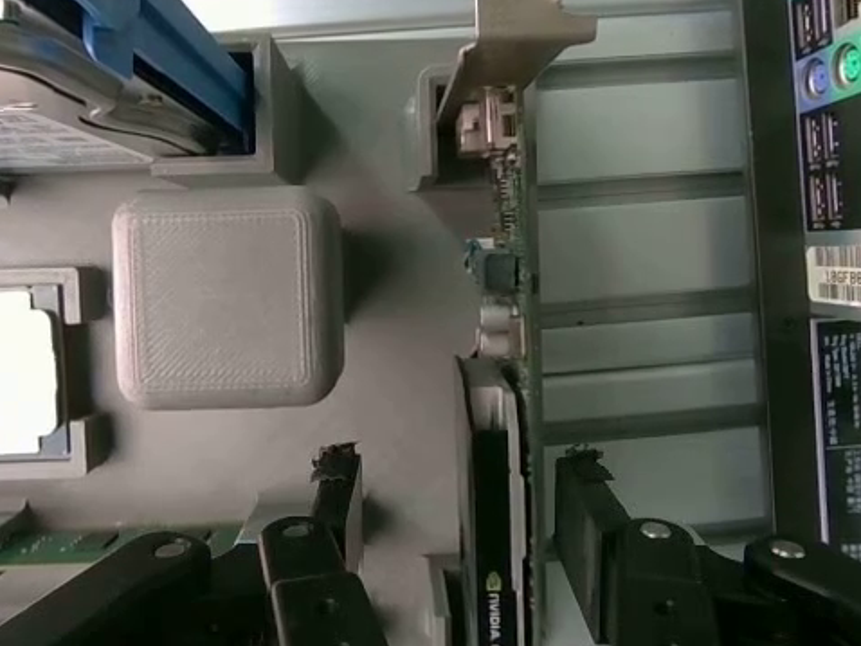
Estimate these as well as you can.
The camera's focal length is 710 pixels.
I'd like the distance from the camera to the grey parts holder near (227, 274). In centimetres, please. 9.0 cm
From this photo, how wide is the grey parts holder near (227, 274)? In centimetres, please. 2.9 cm
